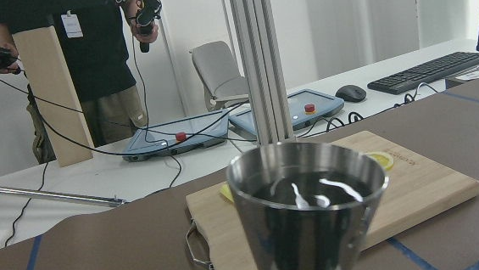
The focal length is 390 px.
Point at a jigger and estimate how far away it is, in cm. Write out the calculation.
Location: (308, 231)
Endpoints: (239, 218), (373, 218)
Apparent size = 373 - 239 = 134 px
True size ≈ 6.1 cm
Distance from the camera = focal length * true size / apparent size = 390 * 6.1 / 134 = 17.8 cm
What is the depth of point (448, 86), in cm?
102.0
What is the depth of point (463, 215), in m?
0.456
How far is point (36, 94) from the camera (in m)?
1.085
